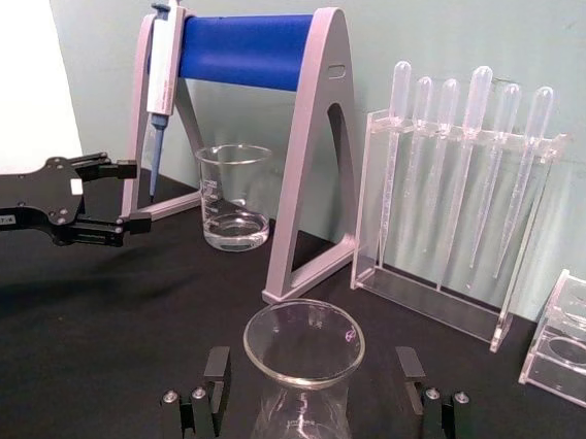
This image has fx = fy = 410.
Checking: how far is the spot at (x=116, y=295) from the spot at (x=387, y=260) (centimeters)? approximately 30.7 cm
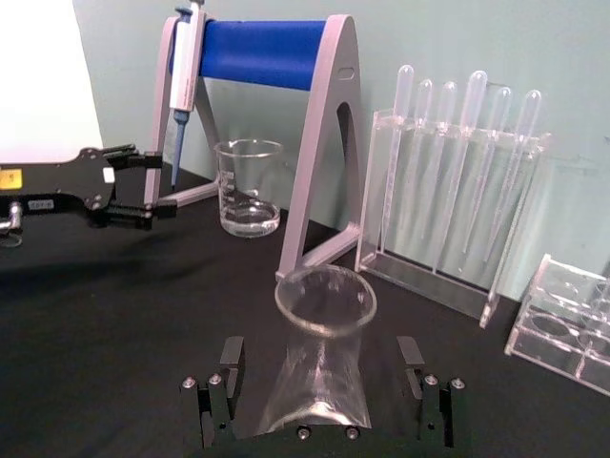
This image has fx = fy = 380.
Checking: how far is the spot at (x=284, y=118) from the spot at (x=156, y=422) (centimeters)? approximately 42.8 cm
